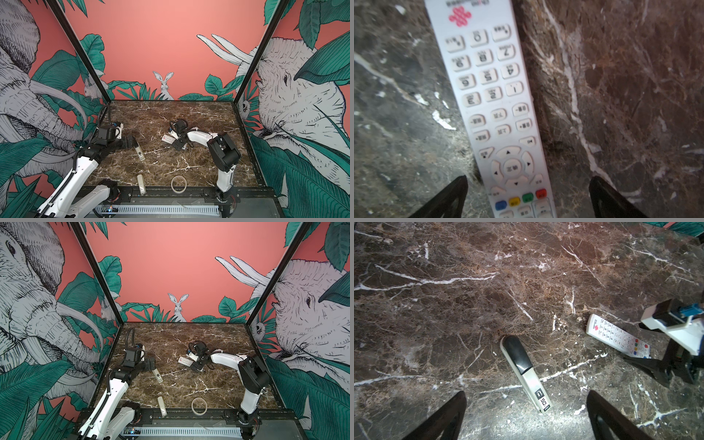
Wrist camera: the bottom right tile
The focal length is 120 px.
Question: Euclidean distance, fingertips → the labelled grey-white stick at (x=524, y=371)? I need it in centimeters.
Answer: 11.4 cm

